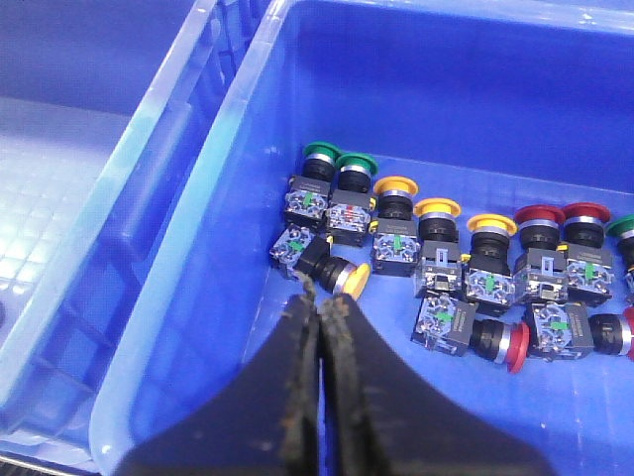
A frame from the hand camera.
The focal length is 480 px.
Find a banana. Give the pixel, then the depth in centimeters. I can't tell, because I don't see any banana.
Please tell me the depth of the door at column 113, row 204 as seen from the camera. I can't find the door in this picture.
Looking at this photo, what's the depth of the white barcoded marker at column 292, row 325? I don't see any white barcoded marker in this image.
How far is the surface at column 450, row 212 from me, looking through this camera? Looks like 39.6 cm.
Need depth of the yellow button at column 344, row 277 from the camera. Depth: 37.1 cm.
